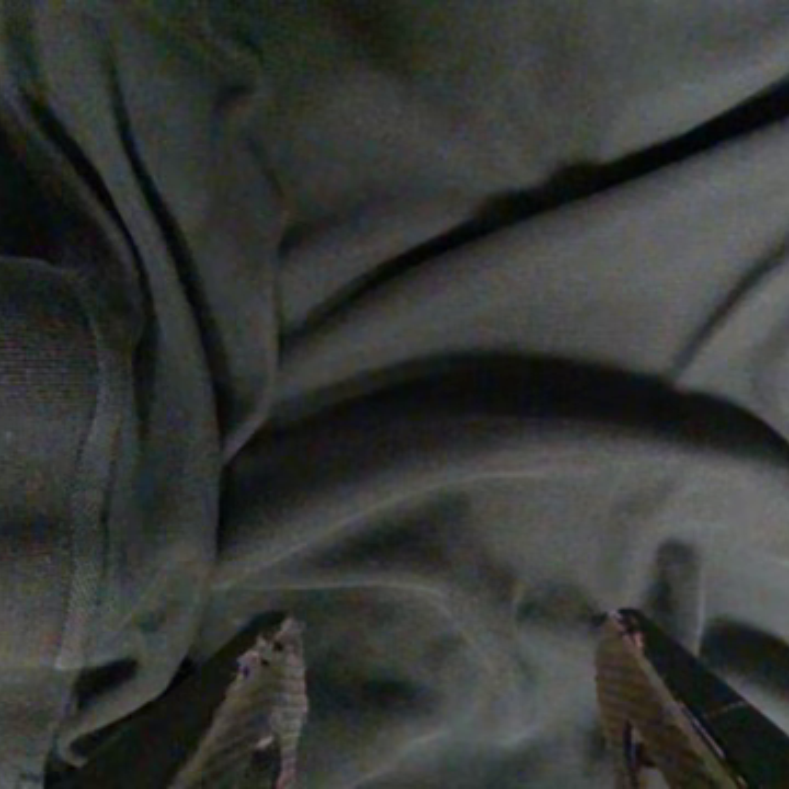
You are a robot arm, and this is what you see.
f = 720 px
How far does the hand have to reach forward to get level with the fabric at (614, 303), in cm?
approx. 12.4 centimetres
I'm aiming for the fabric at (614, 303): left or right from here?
right
